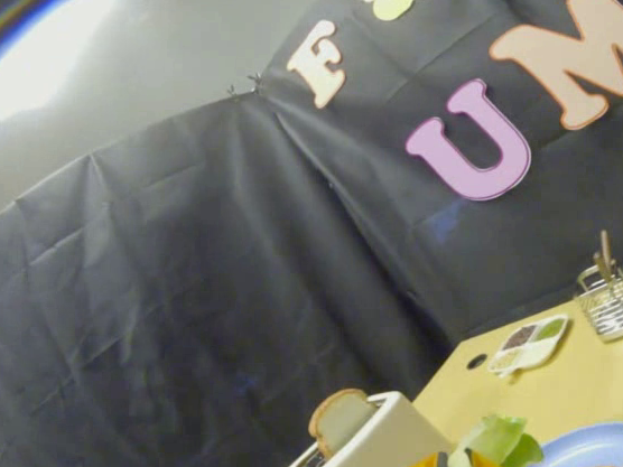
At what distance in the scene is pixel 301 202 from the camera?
120.9 cm

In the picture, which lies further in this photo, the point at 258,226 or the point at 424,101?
the point at 258,226

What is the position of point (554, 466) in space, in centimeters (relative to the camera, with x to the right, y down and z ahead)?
(23.7, 28.2, 24.7)

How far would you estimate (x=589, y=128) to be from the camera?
0.616m

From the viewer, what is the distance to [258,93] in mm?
1471

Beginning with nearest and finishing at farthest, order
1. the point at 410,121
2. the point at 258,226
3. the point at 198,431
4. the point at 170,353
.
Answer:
the point at 198,431, the point at 170,353, the point at 410,121, the point at 258,226

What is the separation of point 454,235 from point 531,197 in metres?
0.269

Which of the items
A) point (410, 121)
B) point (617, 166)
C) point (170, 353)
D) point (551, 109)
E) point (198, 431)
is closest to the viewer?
point (617, 166)

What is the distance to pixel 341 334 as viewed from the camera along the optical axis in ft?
3.268

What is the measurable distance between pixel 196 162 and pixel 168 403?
0.824 metres

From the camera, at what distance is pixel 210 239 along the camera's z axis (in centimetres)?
106.5

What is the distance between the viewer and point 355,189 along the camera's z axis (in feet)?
3.910

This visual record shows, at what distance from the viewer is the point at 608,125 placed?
57.9 centimetres

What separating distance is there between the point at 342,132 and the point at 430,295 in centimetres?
67.9

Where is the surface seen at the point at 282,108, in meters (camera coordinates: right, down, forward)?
(-0.157, -0.564, 1.390)

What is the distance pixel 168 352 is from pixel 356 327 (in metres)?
0.548

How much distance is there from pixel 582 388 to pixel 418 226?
0.767 metres

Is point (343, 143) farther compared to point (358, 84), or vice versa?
point (343, 143)

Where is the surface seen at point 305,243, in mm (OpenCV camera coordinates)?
(-19, 34, 1140)

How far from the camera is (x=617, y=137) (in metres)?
0.570

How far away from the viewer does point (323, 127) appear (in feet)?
4.121

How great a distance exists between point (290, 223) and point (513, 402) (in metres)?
0.870

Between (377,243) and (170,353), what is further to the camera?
(377,243)
